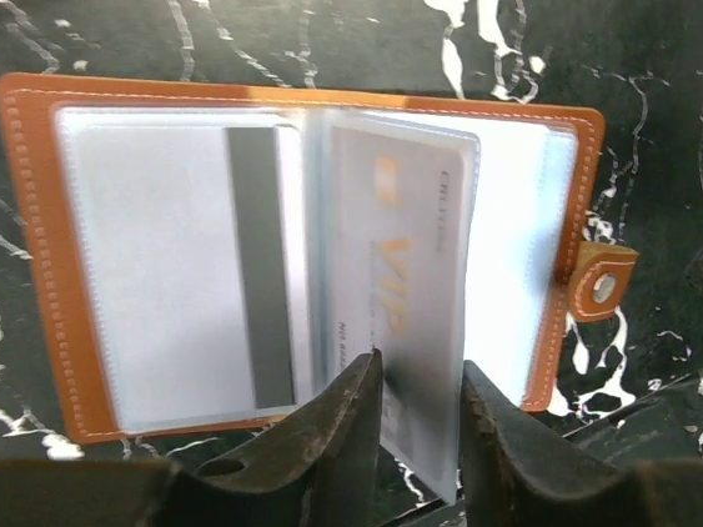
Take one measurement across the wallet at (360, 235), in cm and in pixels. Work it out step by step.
Actual span ≈ 15.8 cm
Edges: (33, 259), (586, 220)
Span in the image = sqrt((586 - 33)^2 + (259 - 220)^2) = 554 px
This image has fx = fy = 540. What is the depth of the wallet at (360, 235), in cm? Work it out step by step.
Distance = focal length * actual span / span in the image = 540 * 15.8 / 554 = 15.4 cm
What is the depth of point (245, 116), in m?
0.140
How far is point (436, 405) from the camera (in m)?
0.135
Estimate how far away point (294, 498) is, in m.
0.056
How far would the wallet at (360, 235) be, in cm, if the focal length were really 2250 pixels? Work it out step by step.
Distance = focal length * actual span / span in the image = 2250 * 15.8 / 554 = 64.2 cm
